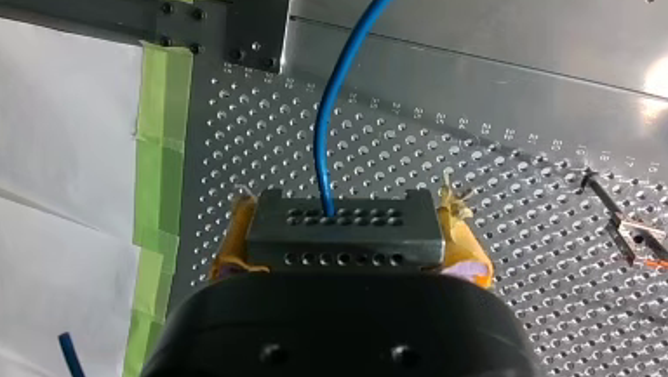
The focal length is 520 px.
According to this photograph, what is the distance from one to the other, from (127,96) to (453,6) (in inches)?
13.17

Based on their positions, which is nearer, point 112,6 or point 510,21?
point 510,21

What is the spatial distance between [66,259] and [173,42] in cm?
29.9

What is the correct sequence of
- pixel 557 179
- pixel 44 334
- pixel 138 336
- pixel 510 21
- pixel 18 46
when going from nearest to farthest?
pixel 510 21, pixel 557 179, pixel 18 46, pixel 138 336, pixel 44 334

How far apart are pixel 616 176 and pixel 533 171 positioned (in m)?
0.067

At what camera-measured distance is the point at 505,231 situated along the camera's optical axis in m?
0.477

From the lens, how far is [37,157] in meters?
0.598

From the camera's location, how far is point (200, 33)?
0.494 metres

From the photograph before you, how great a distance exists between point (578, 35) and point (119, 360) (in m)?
0.617

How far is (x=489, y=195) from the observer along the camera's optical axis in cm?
46.9

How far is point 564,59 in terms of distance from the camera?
419mm

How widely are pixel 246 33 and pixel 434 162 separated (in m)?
0.207

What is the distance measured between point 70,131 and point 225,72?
0.208m

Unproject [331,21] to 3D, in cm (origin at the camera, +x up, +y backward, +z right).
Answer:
(14.4, -45.1, -0.2)

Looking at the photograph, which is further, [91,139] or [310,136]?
[91,139]

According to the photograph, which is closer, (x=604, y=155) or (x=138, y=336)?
(x=604, y=155)

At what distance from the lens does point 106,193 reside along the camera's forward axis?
0.578 m

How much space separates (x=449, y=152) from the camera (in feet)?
1.524

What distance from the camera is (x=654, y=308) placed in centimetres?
46.8

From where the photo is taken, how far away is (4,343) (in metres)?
0.716

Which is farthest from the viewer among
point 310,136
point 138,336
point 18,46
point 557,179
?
point 138,336

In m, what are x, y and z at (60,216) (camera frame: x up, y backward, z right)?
(-0.032, -0.615, -0.319)

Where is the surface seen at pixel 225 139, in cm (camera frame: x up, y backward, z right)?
(4.8, -51.3, -10.7)
